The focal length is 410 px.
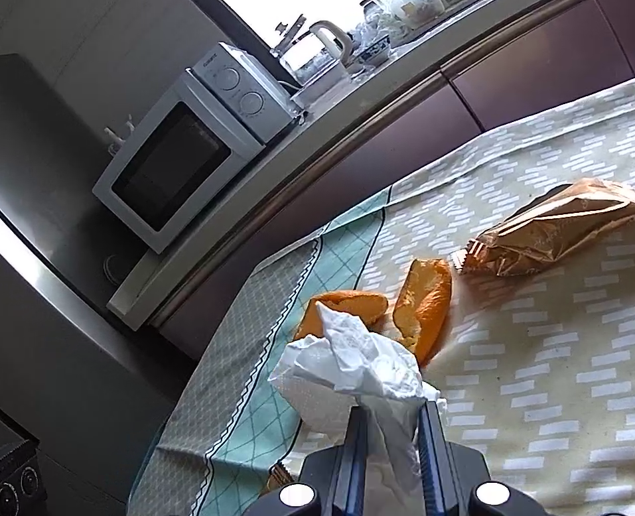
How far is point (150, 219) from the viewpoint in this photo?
92.5 cm

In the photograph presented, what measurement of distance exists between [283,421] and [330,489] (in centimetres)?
18.8

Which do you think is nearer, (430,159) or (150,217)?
(430,159)

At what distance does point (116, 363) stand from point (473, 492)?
808 millimetres

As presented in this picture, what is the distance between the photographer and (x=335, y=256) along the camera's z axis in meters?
0.38

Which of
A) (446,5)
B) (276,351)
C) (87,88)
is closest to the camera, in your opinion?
(276,351)

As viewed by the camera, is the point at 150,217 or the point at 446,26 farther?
the point at 150,217

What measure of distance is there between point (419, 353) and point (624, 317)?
99 millimetres

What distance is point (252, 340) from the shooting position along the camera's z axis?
1.274 ft

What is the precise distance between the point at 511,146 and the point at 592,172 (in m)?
0.09

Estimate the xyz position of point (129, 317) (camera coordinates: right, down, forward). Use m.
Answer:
(-0.398, 0.109, 0.786)

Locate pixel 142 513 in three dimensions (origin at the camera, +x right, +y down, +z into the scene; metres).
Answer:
(-0.183, 0.233, 0.313)

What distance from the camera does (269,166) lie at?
66.3 centimetres

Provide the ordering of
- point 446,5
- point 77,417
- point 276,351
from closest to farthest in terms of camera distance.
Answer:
point 276,351 → point 77,417 → point 446,5

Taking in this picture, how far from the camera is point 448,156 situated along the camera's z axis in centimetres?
34.7

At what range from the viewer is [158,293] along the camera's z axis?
76.8 centimetres

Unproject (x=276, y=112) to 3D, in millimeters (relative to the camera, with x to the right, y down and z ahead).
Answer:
(-95, -309, 827)

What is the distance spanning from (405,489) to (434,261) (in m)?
0.15

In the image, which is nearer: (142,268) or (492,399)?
(492,399)

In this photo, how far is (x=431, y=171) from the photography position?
356mm

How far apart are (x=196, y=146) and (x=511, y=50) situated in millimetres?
640

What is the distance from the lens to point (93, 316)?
2.451ft

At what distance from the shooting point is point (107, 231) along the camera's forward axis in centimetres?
94.7
